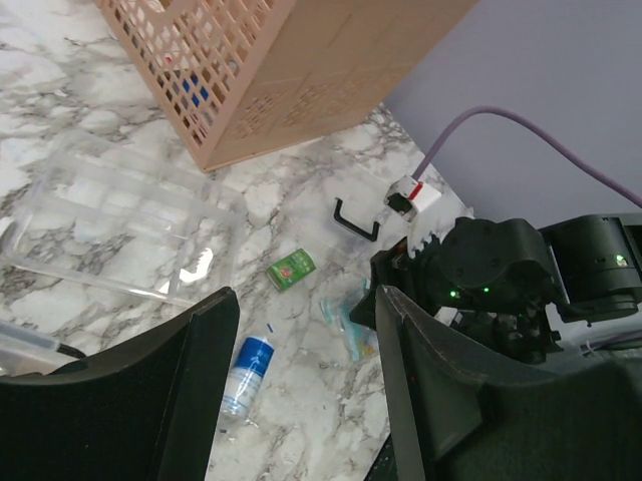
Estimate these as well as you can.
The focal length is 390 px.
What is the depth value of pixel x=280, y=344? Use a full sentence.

The distance between the lens and pixel x=280, y=344 is 45.9 centimeters.

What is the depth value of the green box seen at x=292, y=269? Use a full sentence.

The distance between the lens and the green box seen at x=292, y=269 is 48.3 centimeters.

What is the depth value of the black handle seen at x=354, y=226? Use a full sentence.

The distance between the lens and the black handle seen at x=354, y=226 is 56.5 centimeters.

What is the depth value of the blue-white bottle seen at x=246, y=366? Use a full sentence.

The distance between the lens and the blue-white bottle seen at x=246, y=366 is 39.5 centimeters.

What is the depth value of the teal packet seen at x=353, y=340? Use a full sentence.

The distance between the lens and the teal packet seen at x=353, y=340 is 51.4 centimeters.

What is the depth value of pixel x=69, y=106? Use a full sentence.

The distance between the lens and pixel x=69, y=106 is 43.3 centimeters.

